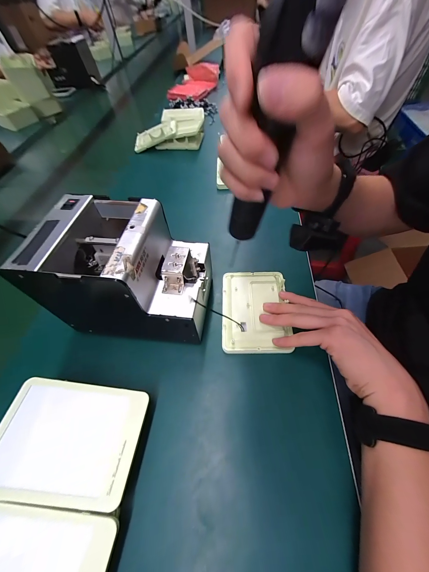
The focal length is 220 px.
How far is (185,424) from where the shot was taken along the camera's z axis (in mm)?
258

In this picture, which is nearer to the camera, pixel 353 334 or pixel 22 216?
pixel 353 334

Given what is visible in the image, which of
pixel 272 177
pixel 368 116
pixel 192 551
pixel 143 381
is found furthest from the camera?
pixel 368 116

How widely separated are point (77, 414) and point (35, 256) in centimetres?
17.0

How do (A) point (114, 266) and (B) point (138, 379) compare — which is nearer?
(A) point (114, 266)

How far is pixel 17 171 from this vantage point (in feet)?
2.28

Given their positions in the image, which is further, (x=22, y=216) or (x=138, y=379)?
(x=22, y=216)

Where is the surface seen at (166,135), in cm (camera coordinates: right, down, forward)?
(-12.9, -42.1, 63.7)

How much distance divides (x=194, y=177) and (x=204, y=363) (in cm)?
48.4

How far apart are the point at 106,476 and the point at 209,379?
0.449ft

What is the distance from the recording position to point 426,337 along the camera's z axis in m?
0.32

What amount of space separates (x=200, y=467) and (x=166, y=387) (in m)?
0.10

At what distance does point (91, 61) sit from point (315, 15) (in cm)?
144.0

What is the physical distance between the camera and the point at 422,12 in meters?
0.47

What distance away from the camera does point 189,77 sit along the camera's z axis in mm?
1015

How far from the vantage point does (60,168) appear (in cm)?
64.2

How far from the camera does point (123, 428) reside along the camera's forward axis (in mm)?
233

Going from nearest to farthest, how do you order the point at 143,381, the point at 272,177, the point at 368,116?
the point at 272,177 < the point at 143,381 < the point at 368,116

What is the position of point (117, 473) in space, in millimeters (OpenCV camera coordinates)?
(-91, 179, 210)

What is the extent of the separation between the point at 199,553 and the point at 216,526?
23 mm

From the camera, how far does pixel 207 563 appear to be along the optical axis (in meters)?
0.19

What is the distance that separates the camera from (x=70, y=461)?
21.8 cm

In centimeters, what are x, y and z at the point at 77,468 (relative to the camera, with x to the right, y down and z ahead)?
(-13.0, 17.6, 21.4)
